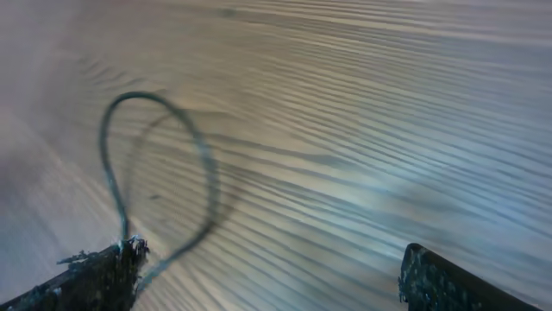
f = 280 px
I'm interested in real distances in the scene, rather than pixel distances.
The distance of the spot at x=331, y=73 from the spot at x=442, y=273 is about 6 inches.
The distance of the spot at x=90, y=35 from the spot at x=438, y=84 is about 16 inches.
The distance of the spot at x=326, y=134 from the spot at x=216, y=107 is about 4 inches.
